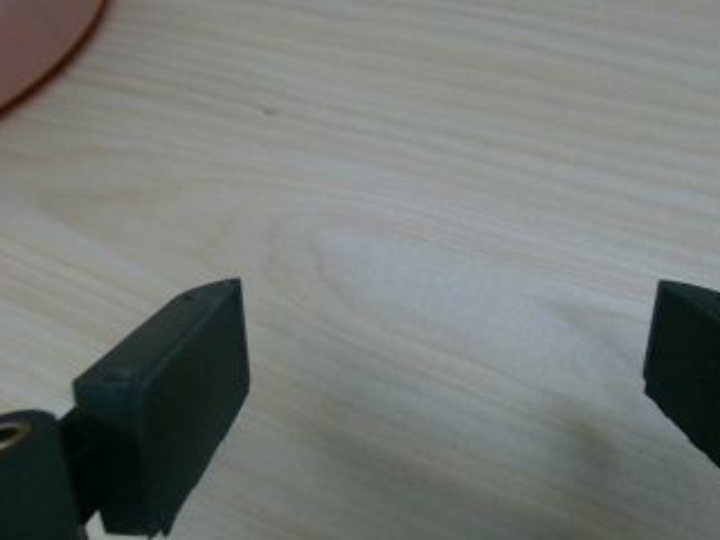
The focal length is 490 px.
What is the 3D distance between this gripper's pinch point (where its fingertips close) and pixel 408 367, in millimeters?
22

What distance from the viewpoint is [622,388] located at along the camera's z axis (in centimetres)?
11.4

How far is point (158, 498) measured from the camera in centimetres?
6.5

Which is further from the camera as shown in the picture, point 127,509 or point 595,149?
point 595,149

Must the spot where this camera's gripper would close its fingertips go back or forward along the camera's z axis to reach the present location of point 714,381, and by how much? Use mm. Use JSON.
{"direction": "back", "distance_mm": 41}

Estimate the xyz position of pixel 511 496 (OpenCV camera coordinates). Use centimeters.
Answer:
(3.4, 5.0, 10.6)

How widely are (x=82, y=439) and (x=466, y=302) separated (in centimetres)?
9.2

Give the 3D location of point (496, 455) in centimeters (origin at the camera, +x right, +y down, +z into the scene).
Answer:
(3.1, 4.3, 11.0)

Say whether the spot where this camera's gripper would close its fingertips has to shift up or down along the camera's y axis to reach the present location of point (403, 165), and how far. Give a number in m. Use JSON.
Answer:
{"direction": "up", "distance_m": 0.039}

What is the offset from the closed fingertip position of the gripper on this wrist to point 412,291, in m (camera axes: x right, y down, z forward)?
(-0.004, -0.001, 0.021)

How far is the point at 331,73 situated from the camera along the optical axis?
0.178 m

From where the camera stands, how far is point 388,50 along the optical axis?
182 millimetres

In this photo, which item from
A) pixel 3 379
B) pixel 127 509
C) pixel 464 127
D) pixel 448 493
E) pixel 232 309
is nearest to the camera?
pixel 127 509

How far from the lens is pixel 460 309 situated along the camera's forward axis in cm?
12.8

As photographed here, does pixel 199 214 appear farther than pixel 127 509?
Yes

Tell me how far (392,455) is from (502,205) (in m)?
0.077

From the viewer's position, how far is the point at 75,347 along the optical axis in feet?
0.443

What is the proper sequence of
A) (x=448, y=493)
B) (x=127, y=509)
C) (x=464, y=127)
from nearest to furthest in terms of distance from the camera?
(x=127, y=509)
(x=448, y=493)
(x=464, y=127)

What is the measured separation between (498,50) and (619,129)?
5.4 centimetres

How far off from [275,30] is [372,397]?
14.9 centimetres

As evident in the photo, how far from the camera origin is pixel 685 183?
14.0 cm

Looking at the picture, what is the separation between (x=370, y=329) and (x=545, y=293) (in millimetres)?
48

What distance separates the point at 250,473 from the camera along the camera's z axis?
11.5 centimetres

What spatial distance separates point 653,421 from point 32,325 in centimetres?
16.2

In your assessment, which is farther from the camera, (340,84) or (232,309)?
(340,84)

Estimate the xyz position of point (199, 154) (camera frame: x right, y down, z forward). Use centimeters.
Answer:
(-5.2, -3.8, 16.5)

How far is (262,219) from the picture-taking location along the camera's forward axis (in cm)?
14.9
